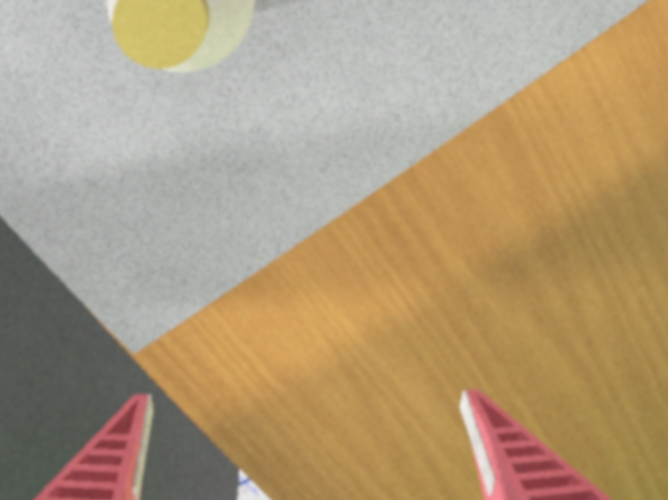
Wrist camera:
<question>Find the depth of the bottle at x=175, y=4. Use cm. Return JSON.</question>
<answer>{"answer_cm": 22.0}</answer>
<question>How much distance separates the camera from point x=143, y=274 (cm)? Return JSON.</question>
<answer>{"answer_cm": 45.5}</answer>
<question>Measure point x=467, y=47 to the bottle at x=175, y=4, straight line. Use cm. Return JSON.</question>
<answer>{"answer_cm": 22.6}</answer>
<question>From the camera's point of view, is point x=656, y=378 or point x=573, y=45 farther away? Return JSON.</question>
<answer>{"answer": "point x=656, y=378"}</answer>
<question>Determine the distance from point x=656, y=378 to point x=44, y=243. Use cm. Return JSON.</question>
<answer>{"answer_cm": 43.9}</answer>
